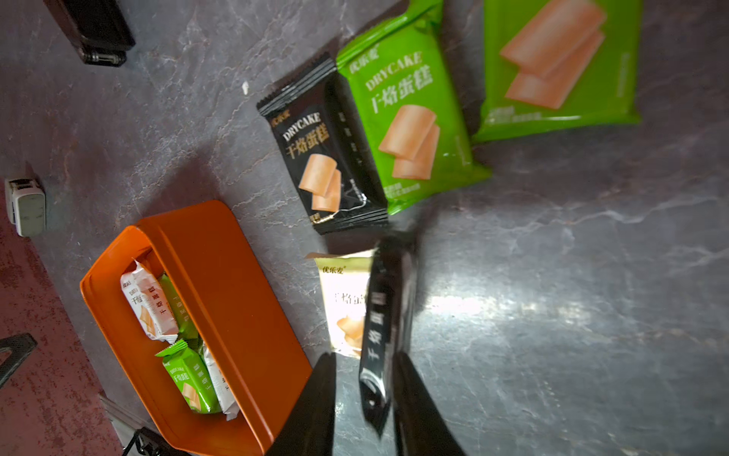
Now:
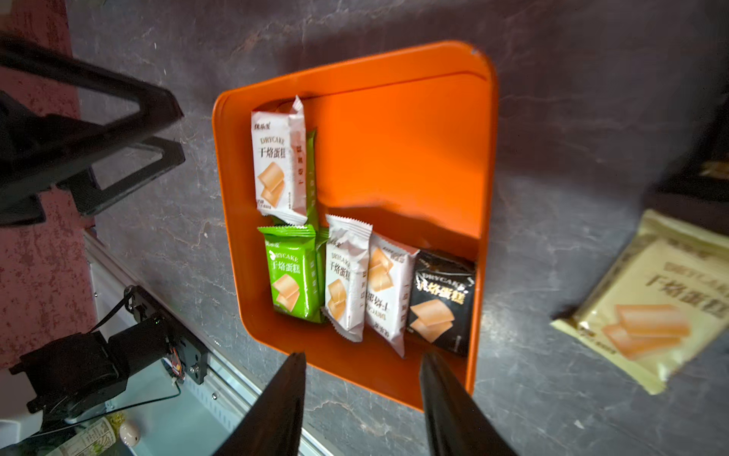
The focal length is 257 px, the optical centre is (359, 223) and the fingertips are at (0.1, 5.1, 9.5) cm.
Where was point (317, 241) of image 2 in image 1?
[193, 348]
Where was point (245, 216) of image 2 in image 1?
[143, 350]
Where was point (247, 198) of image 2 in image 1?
[142, 336]
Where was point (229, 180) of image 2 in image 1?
[116, 332]
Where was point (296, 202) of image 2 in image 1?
[164, 327]
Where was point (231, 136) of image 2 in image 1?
[111, 299]
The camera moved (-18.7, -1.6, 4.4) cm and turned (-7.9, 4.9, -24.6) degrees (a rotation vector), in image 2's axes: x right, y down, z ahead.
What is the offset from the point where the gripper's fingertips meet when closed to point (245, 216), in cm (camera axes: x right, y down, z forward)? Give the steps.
In image 1: (143, 350)
Lens distortion: small
Without the rotation = (143, 350) rotated by (7.9, -4.9, 24.6) degrees = (82, 210)
Parallax in x = 82 - 245 = -163 px
Pixels from centre = 82 - 359 = -277 px
Depth = (focal length × move right - pixels from centre × move ahead) / parallax = (257 × (-18.7) - (-277) × 4.4) / (-163) = (-4805.9 - (-1218.8)) / (-163) = -3587.1 / (-163) = 22.0 cm
Right of the camera = (x - centre x) × depth / focal length = (245 - 359) × 22.0 / 257 = -9.8 cm
Down from the camera = (y - centre y) × depth / focal length = (216 - 223) × 22.0 / 257 = -0.6 cm
Offset = (right, down, depth) - fingertips = (-9.8, -0.6, 22.0) - (0.1, 5.1, 9.5) = (-9.9, -5.7, 12.5) cm
Between the fingers? no
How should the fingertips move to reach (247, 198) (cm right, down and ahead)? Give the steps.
In image 1: (142, 336)
Lens distortion: small
Without the rotation = (142, 336) rotated by (7.9, -4.9, 24.6) degrees = (86, 196)
Parallax in x = 86 - 247 = -161 px
Pixels from centre = 86 - 359 = -273 px
Depth = (focal length × move right - pixels from centre × move ahead) / parallax = (257 × (-18.7) - (-273) × 4.4) / (-161) = (-4805.9 - (-1201.2)) / (-161) = -3604.7 / (-161) = 22.4 cm
Right of the camera ≈ -9.8 cm
Down from the camera ≈ -2.0 cm
Offset = (right, down, depth) - fingertips = (-9.8, -2.0, 22.4) - (0.1, 5.1, 9.5) = (-9.9, -7.1, 12.9) cm
Between the fingers? no
